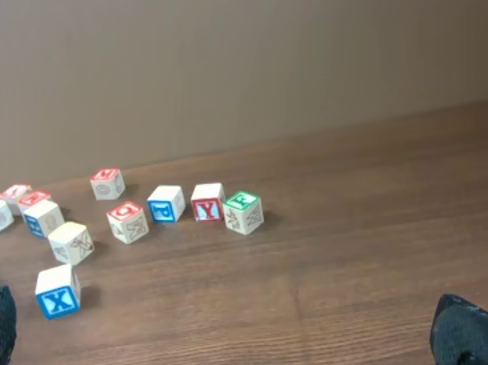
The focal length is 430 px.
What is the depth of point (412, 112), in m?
0.635
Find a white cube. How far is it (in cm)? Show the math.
Position in the image: (128, 223)
Endpoints: (120, 207), (138, 239)
Size in pixels = sqrt((138 - 120)^2 + (239 - 207)^2) = 37 px
True size: about 4.0 cm
Distance = focal length * true size / size in pixels = 430 * 4.0 / 37 = 46.5 cm
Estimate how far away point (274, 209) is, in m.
0.470
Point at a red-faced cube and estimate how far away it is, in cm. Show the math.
Position in the image: (208, 195)
Endpoints: (208, 184), (208, 220)
Size in pixels = 220 - 184 = 36 px
True size: about 3.9 cm
Distance = focal length * true size / size in pixels = 430 * 3.9 / 36 = 46.6 cm
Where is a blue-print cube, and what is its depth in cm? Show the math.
Position in the image: (58, 285)
Endpoints: (51, 269), (65, 314)
Size in pixels = sqrt((65 - 51)^2 + (314 - 269)^2) = 47 px
True size: about 4.0 cm
Distance = focal length * true size / size in pixels = 430 * 4.0 / 47 = 36.6 cm
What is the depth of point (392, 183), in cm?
47.7
